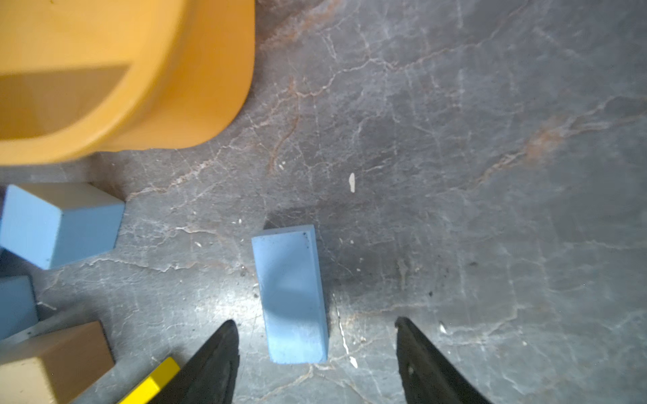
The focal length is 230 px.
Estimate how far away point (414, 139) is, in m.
0.107
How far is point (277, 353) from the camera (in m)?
0.111
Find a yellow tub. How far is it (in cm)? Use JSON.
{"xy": [147, 90], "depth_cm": 5.2}
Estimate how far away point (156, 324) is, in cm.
13.5
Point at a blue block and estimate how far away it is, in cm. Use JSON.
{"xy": [286, 257], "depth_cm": 10.6}
